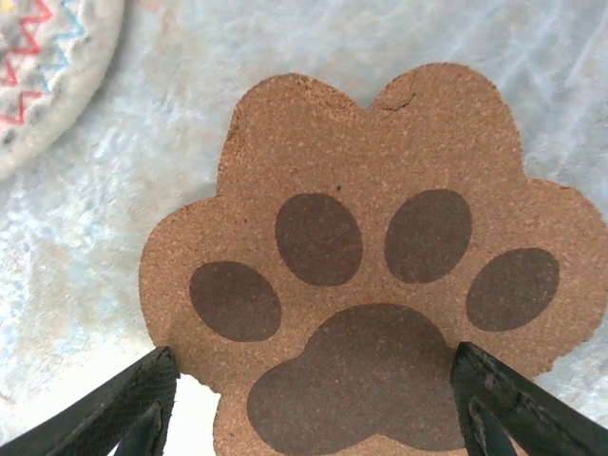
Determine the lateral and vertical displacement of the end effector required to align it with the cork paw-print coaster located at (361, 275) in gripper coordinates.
11 mm to the right, 22 mm up.
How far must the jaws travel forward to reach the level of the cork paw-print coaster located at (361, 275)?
8 mm.
